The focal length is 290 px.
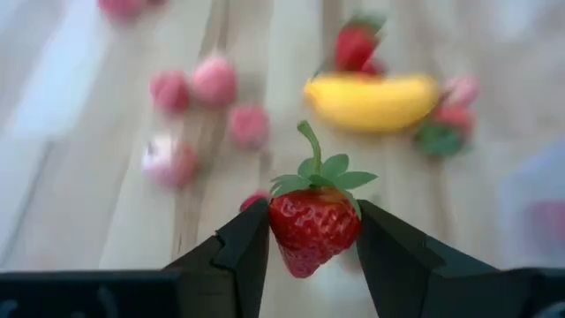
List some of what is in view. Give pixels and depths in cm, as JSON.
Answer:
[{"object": "banana", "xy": [371, 101], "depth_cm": 18.9}, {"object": "red strawberry", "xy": [313, 223], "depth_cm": 9.0}]

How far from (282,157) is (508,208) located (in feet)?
0.534

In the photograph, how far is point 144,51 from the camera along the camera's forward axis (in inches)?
9.18

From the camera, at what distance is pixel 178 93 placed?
199mm

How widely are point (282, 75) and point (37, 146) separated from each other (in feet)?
0.598

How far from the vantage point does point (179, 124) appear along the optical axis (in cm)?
20.8

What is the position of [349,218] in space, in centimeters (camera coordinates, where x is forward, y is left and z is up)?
(9.2, -2.1, -1.8)

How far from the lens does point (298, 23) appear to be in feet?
0.846

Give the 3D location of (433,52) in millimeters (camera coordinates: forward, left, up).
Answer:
(254, -134, 98)

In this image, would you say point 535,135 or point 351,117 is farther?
point 535,135

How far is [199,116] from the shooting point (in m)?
0.212

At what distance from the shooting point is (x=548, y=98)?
241 millimetres

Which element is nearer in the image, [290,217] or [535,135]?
[290,217]

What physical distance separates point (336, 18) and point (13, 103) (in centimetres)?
26.8

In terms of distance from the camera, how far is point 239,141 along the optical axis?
195 mm

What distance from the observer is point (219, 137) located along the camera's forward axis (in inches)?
8.10

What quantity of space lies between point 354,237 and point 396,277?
0.079 feet

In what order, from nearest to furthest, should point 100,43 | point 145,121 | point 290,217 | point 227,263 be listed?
1. point 227,263
2. point 290,217
3. point 145,121
4. point 100,43
